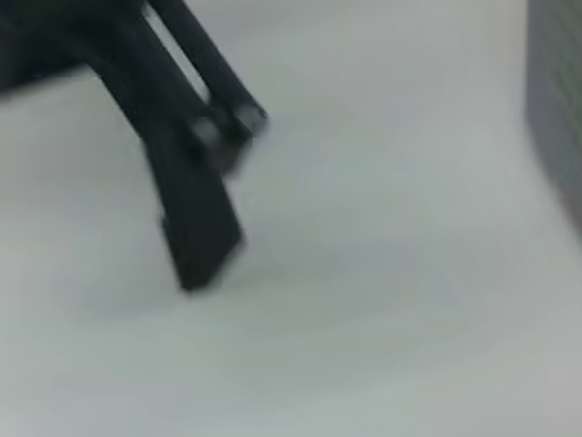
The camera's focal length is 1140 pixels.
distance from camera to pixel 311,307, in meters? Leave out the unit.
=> 0.394
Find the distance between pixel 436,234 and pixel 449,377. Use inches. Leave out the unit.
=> 2.8
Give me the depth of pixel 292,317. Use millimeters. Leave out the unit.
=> 392
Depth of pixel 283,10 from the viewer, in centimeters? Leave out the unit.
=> 56.5
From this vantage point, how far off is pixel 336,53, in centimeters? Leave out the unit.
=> 52.7
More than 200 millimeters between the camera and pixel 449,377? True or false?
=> true
